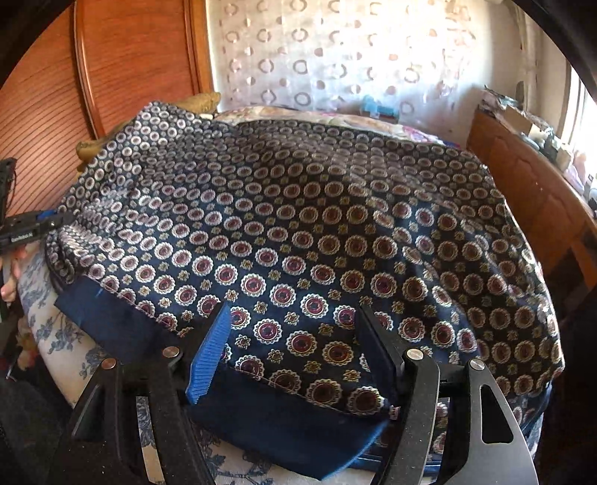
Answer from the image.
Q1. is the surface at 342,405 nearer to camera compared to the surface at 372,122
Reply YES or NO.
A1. YES

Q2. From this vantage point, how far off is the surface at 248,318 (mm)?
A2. 126 millimeters

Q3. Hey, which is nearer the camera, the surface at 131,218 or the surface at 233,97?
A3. The surface at 131,218

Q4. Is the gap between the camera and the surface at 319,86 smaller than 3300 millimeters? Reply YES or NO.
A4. YES

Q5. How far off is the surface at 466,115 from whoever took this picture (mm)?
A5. 1304 millimeters

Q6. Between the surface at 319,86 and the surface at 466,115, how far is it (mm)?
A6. 1339 millimeters

